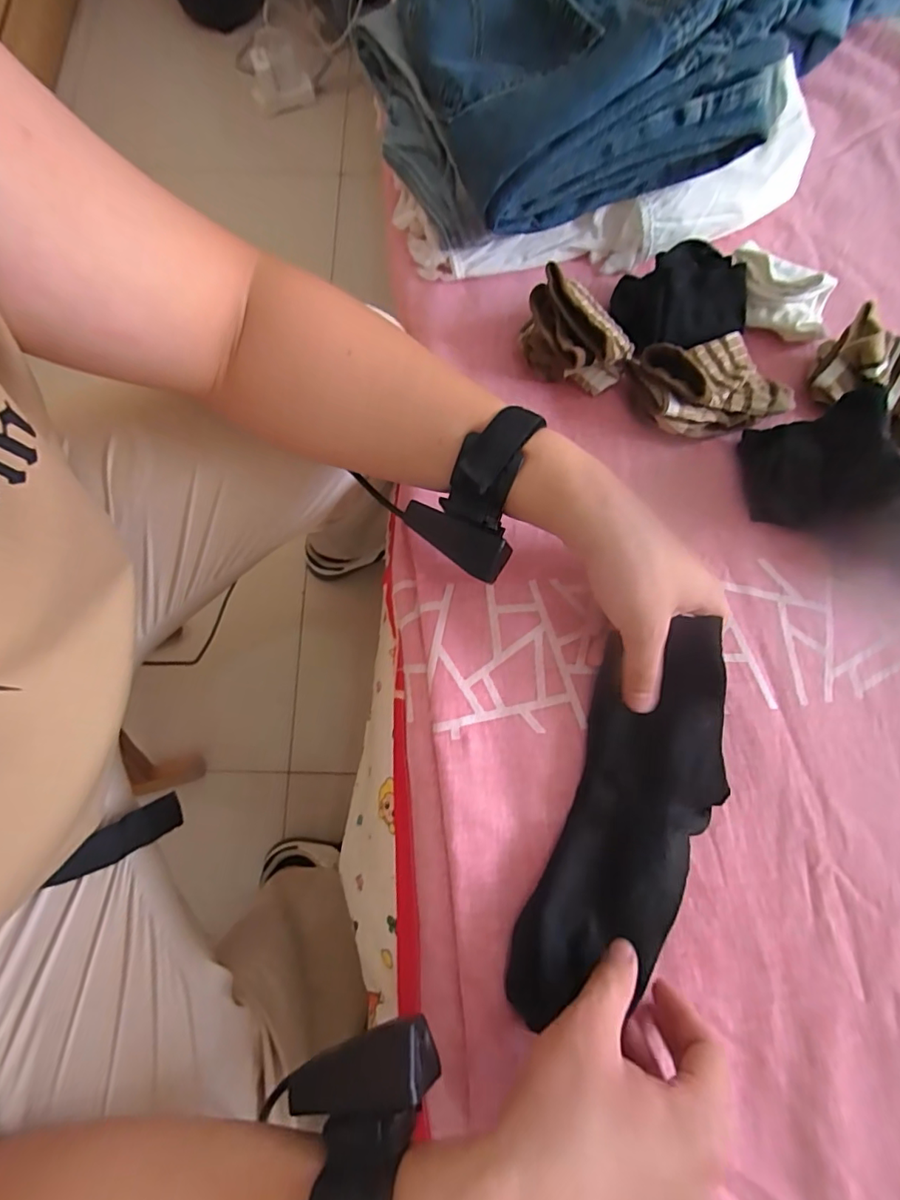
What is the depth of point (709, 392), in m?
0.397
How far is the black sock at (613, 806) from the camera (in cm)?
34.2
